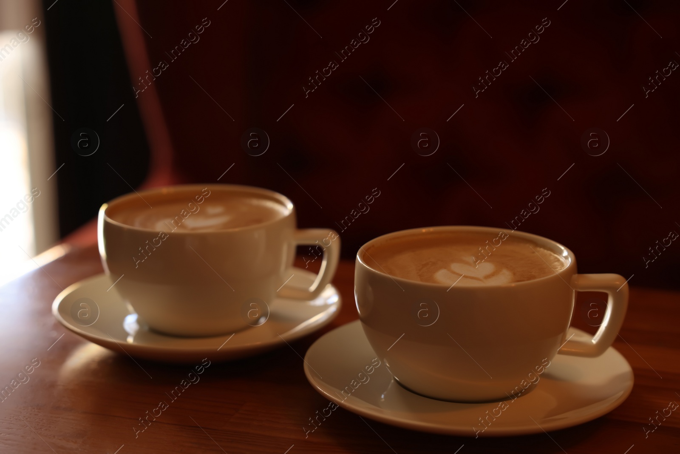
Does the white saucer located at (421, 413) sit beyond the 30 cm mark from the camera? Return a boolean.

true

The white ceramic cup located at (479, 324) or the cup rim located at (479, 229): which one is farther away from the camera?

cup rim

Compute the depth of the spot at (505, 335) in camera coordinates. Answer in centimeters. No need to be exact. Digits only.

43

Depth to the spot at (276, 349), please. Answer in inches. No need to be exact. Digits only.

21

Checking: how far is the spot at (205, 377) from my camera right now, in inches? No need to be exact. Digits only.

20

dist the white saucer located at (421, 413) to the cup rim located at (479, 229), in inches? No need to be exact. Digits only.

5

